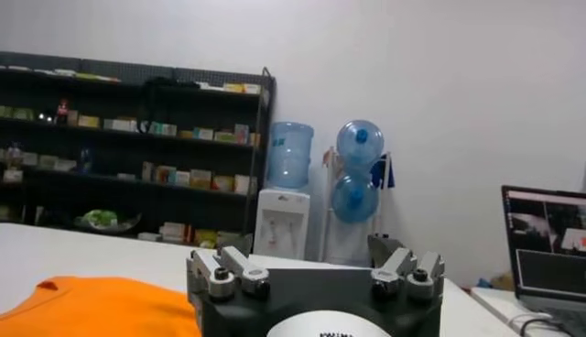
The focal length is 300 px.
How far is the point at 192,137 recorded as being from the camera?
1961mm

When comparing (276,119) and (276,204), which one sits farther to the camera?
(276,119)

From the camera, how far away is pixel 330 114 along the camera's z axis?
2.095 m

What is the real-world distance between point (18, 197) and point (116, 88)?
3.656 feet

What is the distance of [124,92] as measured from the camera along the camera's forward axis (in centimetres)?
208.0

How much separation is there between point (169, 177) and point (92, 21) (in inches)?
52.36

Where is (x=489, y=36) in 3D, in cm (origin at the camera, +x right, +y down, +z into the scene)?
(130.0, -91.2, 202.3)

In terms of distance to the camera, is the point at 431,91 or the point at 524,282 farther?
the point at 431,91

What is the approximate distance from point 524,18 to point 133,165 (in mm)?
2882

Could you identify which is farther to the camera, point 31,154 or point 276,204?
point 31,154

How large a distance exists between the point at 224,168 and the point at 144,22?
1.229m

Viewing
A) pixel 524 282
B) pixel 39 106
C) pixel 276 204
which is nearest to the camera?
pixel 524 282

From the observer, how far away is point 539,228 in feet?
2.223

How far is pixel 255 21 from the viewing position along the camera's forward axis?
7.021ft

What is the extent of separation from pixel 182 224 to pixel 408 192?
60.64 inches

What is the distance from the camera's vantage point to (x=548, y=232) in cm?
67.2

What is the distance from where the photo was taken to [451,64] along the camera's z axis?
2038 millimetres

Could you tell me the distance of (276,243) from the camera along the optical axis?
5.745 feet

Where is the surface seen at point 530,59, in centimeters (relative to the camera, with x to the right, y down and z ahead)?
(156.3, -75.0, 200.4)

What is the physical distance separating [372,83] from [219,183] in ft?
4.077

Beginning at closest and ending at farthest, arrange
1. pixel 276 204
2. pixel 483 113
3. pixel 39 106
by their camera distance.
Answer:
1. pixel 276 204
2. pixel 483 113
3. pixel 39 106

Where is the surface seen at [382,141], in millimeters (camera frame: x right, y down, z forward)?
(483, -170, 1703)

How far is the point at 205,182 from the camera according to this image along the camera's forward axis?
203.6 cm
